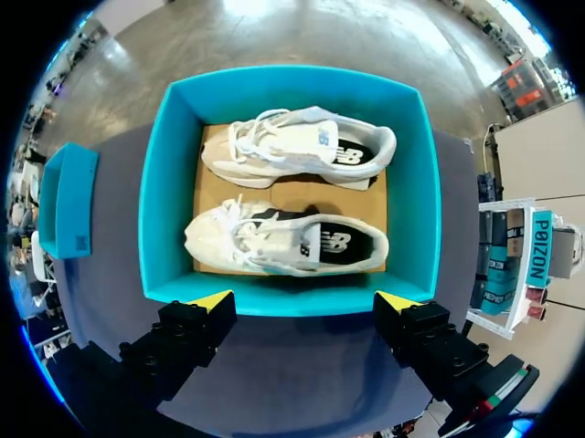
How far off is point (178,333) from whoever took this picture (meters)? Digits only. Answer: 0.060
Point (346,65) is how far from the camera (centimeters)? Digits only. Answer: 117.0
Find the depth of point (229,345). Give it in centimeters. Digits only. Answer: 31.1
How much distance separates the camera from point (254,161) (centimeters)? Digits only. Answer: 24.0
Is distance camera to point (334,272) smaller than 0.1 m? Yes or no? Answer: No.
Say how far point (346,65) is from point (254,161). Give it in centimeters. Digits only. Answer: 161.0
